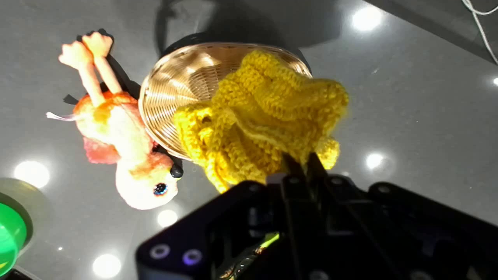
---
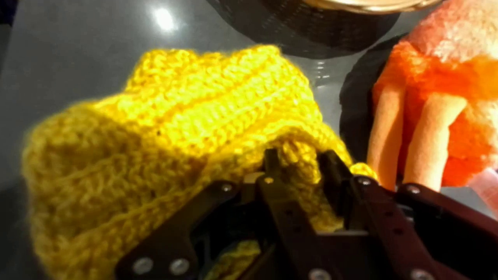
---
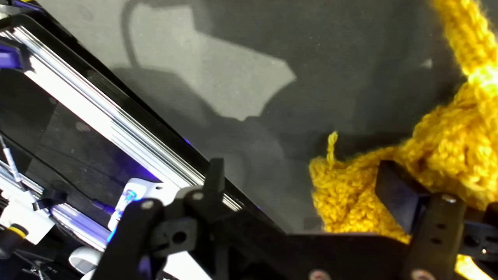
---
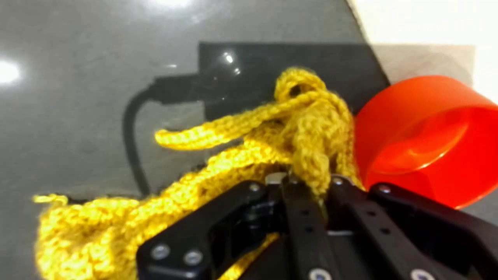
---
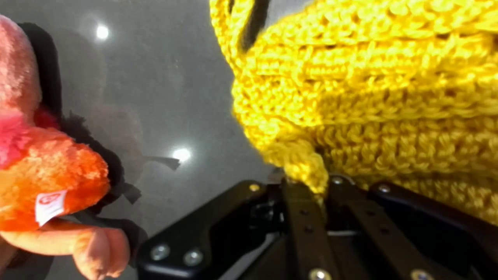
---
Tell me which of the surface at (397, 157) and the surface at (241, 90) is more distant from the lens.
The surface at (241, 90).
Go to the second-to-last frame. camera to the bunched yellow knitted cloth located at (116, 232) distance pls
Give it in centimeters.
15.2 cm.
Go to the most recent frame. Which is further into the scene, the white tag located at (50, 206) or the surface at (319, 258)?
The white tag located at (50, 206).
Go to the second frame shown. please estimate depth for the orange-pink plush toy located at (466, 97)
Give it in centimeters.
12.3 cm.
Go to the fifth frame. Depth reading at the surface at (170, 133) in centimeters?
20.7 cm.
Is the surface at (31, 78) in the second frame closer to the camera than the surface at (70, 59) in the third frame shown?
Yes.
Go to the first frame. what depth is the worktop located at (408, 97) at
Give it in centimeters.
45.0 cm.
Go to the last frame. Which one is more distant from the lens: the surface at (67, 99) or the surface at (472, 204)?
The surface at (67, 99).
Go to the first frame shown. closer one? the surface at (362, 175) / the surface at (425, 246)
The surface at (425, 246).
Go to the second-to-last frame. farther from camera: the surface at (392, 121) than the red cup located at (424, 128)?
No.
